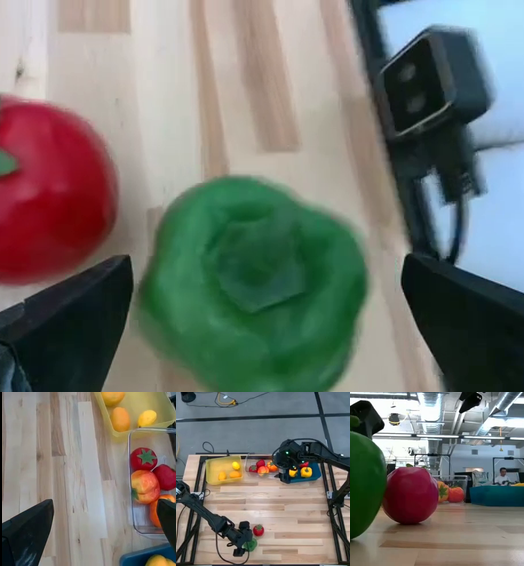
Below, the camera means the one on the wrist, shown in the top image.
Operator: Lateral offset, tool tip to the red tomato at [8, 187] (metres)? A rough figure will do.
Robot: Left by 0.08 m
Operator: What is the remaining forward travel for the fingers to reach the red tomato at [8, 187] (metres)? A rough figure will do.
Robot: 0.01 m
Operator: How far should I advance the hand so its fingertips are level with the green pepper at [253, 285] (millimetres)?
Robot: 11 mm
